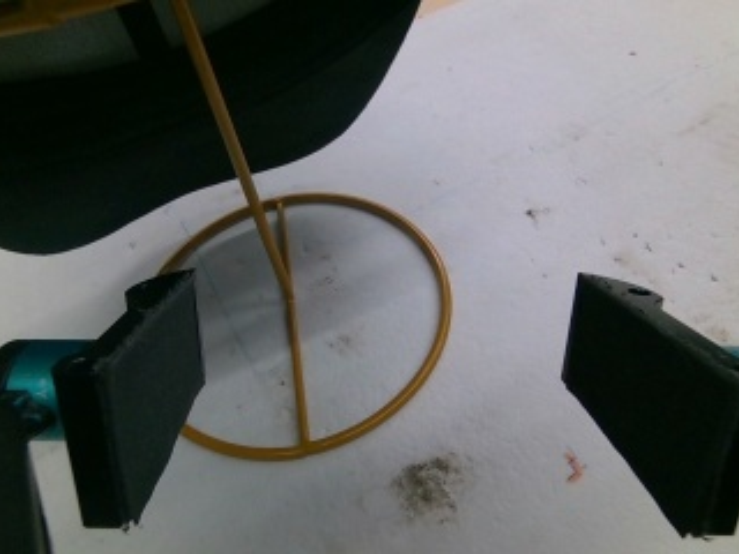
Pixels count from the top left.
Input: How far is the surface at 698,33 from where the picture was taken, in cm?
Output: Estimated at 38.7 cm.
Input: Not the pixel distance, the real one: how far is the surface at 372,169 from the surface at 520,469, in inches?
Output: About 7.8 in apart.
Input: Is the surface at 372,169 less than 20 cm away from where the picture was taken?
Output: No
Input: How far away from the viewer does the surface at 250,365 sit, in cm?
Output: Roughly 23.5 cm from the viewpoint.
